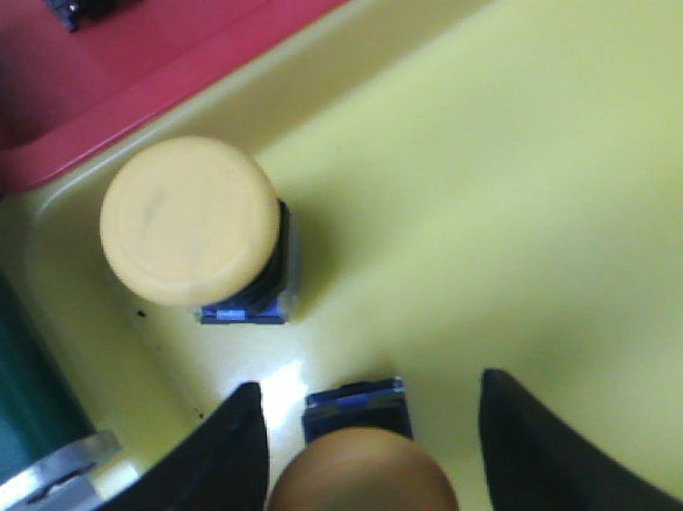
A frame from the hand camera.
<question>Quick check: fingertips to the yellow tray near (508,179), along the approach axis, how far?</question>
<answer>10.9 cm</answer>
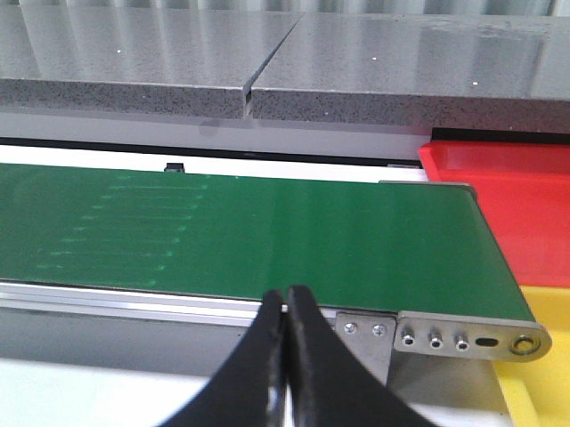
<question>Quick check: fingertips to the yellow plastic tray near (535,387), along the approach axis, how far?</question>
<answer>13.0 cm</answer>
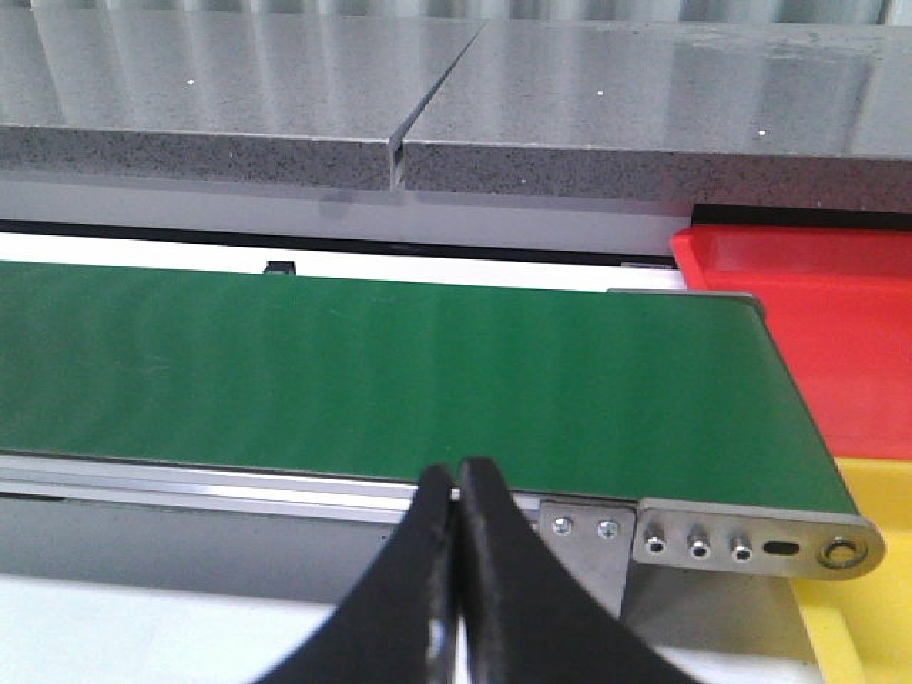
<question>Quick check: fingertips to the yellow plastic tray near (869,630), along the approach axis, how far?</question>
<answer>12.4 cm</answer>
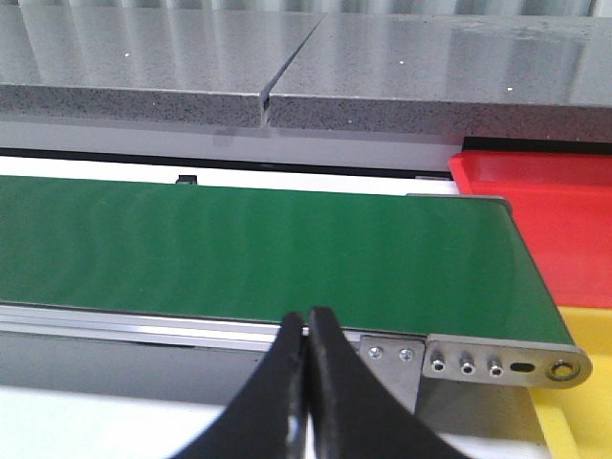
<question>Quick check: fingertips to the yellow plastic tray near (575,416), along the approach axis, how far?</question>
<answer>12.9 cm</answer>
